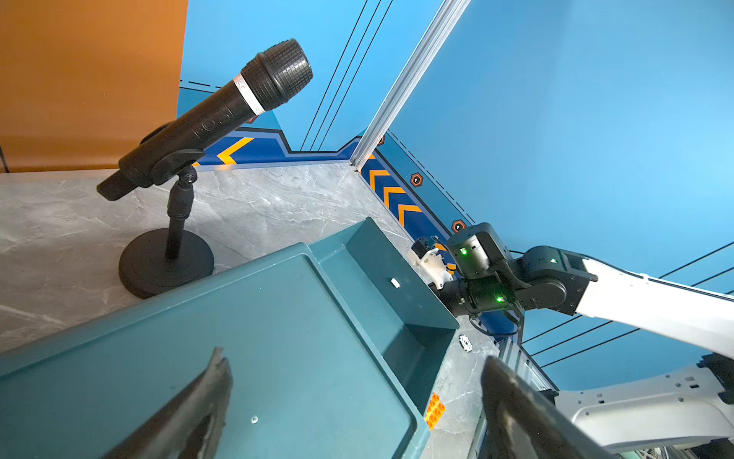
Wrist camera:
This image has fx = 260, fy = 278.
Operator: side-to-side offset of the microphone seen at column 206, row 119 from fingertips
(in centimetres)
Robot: Just about 14.2cm to the left.
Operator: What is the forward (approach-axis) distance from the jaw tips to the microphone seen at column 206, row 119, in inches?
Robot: Around 7.6in to go.
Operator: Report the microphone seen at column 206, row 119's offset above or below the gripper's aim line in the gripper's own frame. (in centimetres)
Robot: Move the gripper 6.3cm up.
